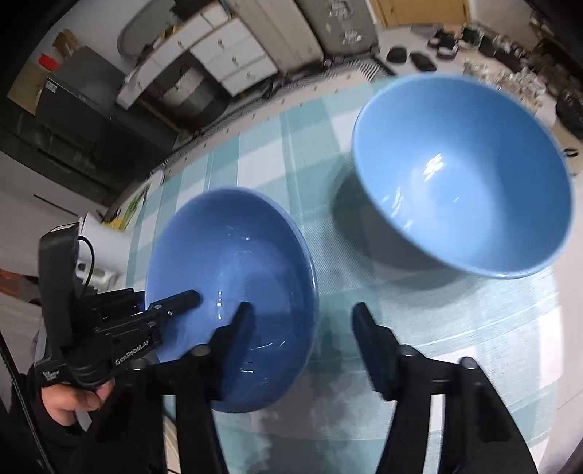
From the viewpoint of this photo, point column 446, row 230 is 16.4 cm away.
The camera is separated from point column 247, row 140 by 31.9 cm.
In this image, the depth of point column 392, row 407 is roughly 14.5 cm.
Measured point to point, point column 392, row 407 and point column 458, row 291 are 11.2 cm apart.
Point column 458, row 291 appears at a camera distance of 15.1 cm.
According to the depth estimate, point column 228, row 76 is 100.3 cm from the camera.
